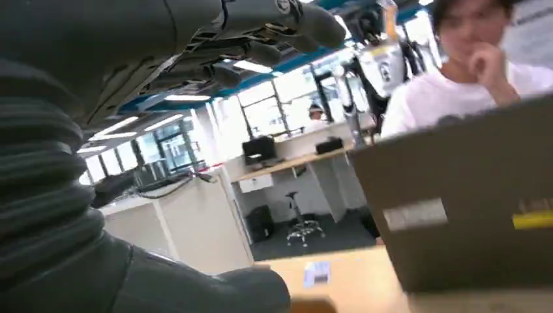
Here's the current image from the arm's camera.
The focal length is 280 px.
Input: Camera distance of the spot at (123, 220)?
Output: It's 20.2in away.
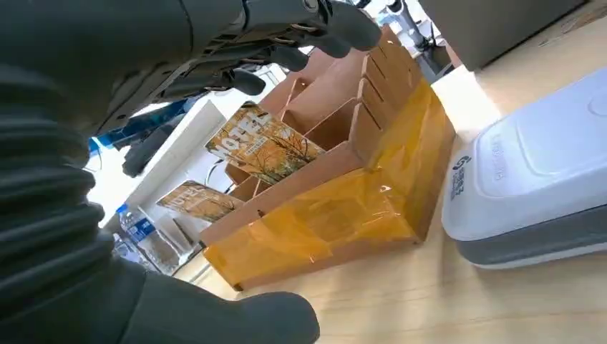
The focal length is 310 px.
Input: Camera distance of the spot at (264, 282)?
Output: It's 10.5in away.
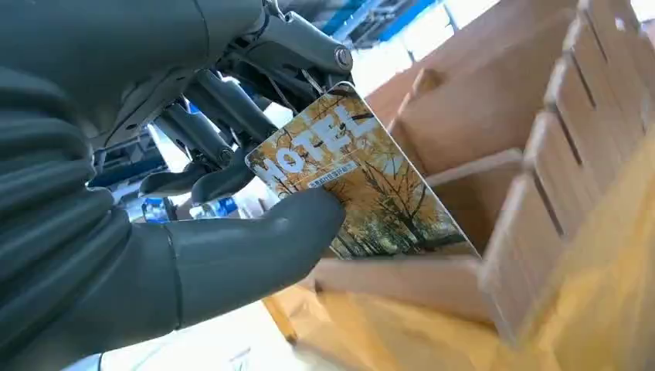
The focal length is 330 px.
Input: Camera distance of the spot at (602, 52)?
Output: It's 4.7in away.
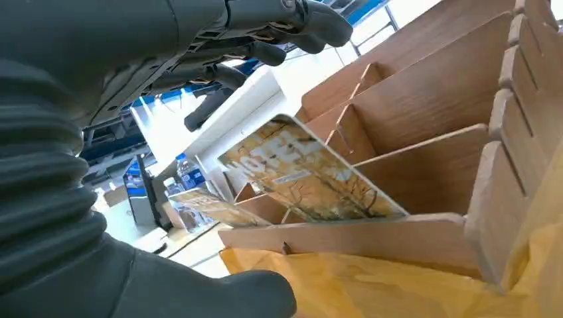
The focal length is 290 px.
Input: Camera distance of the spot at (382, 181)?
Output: It's 4.9in away.
